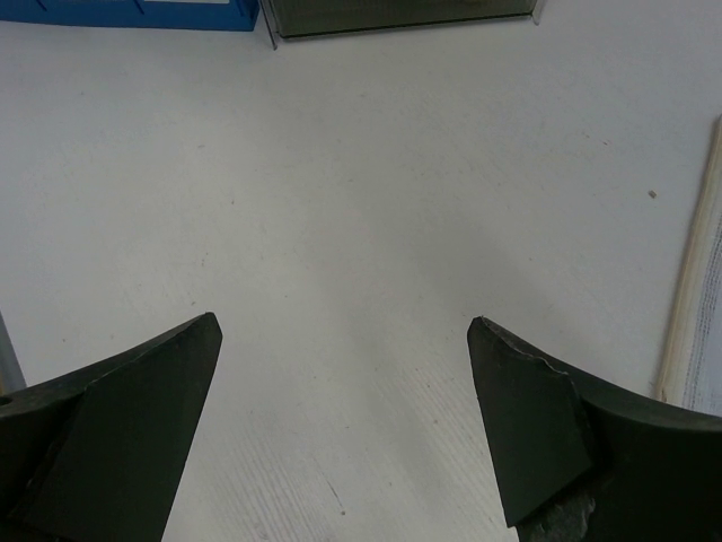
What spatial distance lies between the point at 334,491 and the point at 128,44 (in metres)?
0.457

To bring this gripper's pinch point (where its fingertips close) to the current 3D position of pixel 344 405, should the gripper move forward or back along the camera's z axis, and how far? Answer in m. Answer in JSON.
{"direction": "forward", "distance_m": 0.154}

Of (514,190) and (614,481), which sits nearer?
(614,481)

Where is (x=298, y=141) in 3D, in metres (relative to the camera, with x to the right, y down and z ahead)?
(-0.055, -0.118, 0.383)

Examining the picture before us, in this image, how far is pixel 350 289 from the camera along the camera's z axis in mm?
331

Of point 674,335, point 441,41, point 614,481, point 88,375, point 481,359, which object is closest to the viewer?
point 614,481

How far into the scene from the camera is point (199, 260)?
0.350 m

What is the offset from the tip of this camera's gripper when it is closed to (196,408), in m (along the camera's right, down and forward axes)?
(-0.043, 0.023, -0.017)

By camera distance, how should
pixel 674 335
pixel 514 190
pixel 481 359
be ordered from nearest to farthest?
pixel 481 359, pixel 674 335, pixel 514 190

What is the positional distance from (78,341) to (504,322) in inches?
12.57

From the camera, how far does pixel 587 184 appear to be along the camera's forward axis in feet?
1.143

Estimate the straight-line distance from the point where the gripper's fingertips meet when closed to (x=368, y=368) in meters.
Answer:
0.168

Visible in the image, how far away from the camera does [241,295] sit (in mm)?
336

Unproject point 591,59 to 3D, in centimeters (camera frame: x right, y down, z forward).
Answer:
(20.6, -19.5, 39.1)

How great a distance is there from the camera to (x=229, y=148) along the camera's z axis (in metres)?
0.386

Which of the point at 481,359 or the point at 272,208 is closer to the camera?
the point at 481,359

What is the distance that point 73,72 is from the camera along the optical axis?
0.430m

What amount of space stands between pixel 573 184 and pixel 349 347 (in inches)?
8.61

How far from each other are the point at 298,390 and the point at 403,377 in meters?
0.074

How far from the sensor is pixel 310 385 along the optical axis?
309mm

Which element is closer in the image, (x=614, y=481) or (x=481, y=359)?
(x=614, y=481)

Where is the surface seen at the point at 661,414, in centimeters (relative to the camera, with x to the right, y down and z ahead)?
(4.9, 2.2, 7.1)

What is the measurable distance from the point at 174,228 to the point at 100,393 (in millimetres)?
303

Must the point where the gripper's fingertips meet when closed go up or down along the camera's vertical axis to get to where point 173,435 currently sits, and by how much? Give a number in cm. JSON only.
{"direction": "down", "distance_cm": 2.5}

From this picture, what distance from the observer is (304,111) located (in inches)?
15.50

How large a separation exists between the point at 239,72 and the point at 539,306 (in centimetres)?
33.9

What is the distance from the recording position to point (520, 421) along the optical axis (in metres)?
0.104
